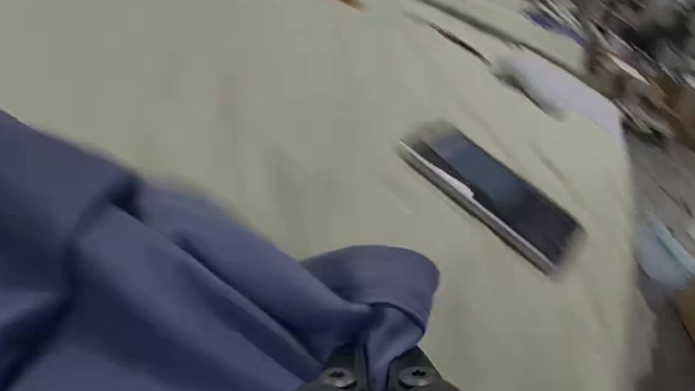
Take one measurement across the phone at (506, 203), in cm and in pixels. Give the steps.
Physical size ≈ 14.4 cm
Opposite edges: (418, 133), (568, 253)
Size in pixels = √((568 - 418)² + (253 - 133)²) = 192 px
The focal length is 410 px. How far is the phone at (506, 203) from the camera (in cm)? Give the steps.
Depth = focal length · physical size / size in pixels = 410 · 14.4 / 192 = 30.8 cm
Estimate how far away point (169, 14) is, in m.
0.36
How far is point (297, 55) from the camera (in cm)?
37.4
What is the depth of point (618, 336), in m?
0.22
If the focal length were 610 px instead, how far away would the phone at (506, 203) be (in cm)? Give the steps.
Depth = focal length · physical size / size in pixels = 610 · 14.4 / 192 = 45.8 cm
